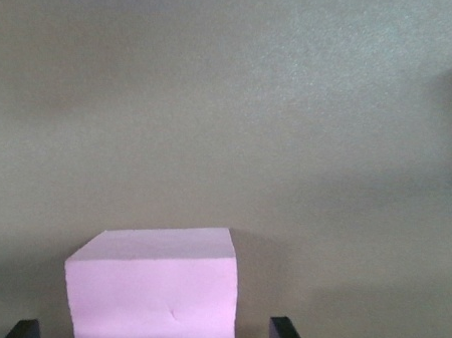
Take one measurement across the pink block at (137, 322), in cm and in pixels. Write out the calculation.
Physical size ≈ 5.9 cm
Edge pixels: (73, 325), (234, 320)
Size in the image = sqrt((234 - 73)^2 + (325 - 320)^2) = 161 px
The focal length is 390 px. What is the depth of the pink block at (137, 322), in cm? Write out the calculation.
Depth = focal length * physical size / size in the image = 390 * 5.9 / 161 = 14.3 cm
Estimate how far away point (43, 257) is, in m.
0.204
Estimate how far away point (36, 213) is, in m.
0.203
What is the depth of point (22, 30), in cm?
19.7
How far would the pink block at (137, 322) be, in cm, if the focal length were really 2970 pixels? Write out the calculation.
Depth = focal length * physical size / size in the image = 2970 * 5.9 / 161 = 108.8 cm
